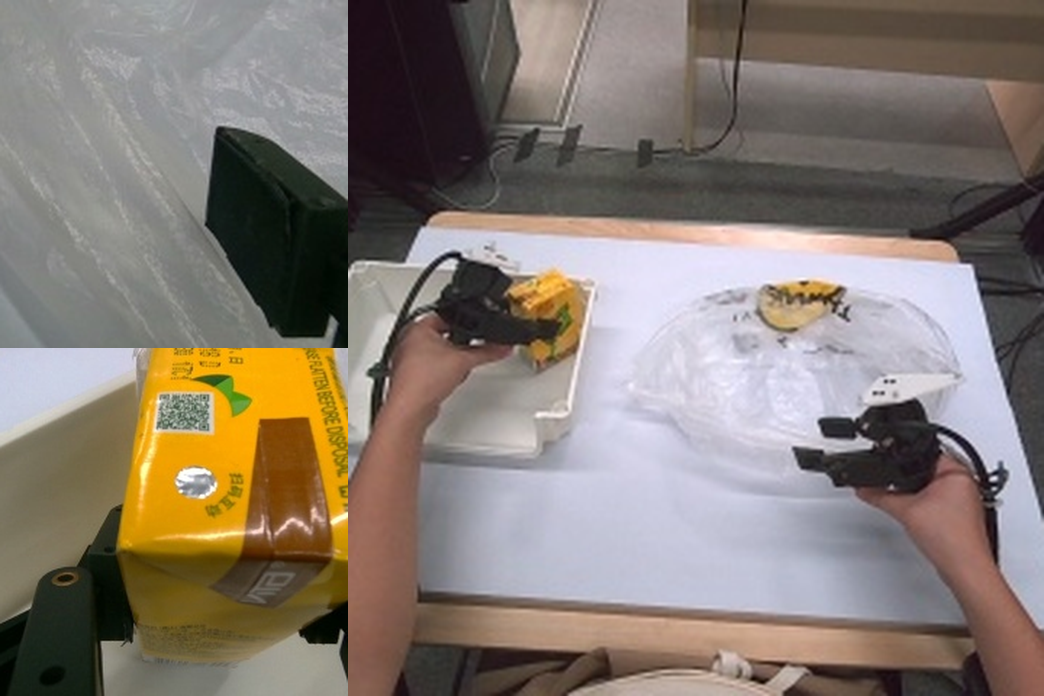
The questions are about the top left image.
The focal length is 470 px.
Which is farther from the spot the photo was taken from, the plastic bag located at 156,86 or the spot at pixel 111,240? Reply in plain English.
The plastic bag located at 156,86, by depth.
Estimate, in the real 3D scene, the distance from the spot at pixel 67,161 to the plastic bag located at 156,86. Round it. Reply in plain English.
roughly 5 centimeters
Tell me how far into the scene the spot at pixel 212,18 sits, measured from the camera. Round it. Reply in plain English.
The depth is 20 centimeters.
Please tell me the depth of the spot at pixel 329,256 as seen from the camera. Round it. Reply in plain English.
It's 8 centimeters away.
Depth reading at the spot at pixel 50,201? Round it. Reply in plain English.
16 centimeters or so.
